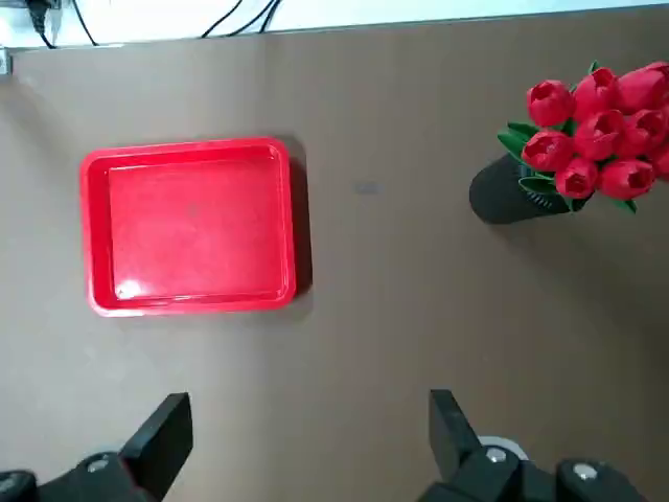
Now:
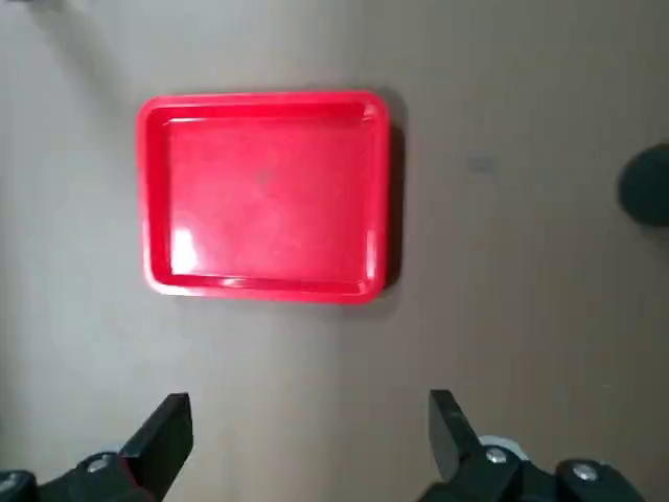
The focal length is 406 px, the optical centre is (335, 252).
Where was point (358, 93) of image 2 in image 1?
[263, 138]
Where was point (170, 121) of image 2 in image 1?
[110, 170]
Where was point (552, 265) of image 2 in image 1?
[429, 261]
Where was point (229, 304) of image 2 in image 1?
[167, 322]
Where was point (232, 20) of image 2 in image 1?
[159, 88]
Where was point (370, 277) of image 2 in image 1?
[285, 285]
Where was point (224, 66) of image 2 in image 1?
[154, 123]
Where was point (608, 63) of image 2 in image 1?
[447, 107]
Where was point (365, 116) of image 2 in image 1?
[270, 156]
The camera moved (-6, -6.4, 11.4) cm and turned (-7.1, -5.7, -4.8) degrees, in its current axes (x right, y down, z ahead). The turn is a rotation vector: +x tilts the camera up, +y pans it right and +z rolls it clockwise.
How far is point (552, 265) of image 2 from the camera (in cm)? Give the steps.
Same point in image 1: (429, 261)
Lens distortion: small
Without the rotation = (429, 261) rotated by (7.1, 5.7, 4.8) degrees = (474, 220)
Shift in x = 474 - 552 = -78 px
Pixels from centre = 474 - 335 = 139 px
Depth = (focal length · move right - pixels from centre · move ahead) / shift = (406 · (-6) - 139 · 11.4) / (-78) = (-2436 - 1584.6) / (-78) = -4020.6 / (-78) = 51.5 cm
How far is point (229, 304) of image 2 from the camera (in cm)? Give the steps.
Same point in image 1: (167, 322)
Lens distortion: small
Without the rotation = (167, 322) rotated by (7.1, 5.7, 4.8) degrees = (211, 258)
Shift in y = 258 - 304 = -46 px
Pixels from centre = 258 - 252 = 6 px
Depth = (focal length · move down - pixels from centre · move ahead) / shift = (406 · (-6.4) - 6 · 11.4) / (-46) = (-2598.4 - 68.4) / (-46) = -2666.8 / (-46) = 58.0 cm
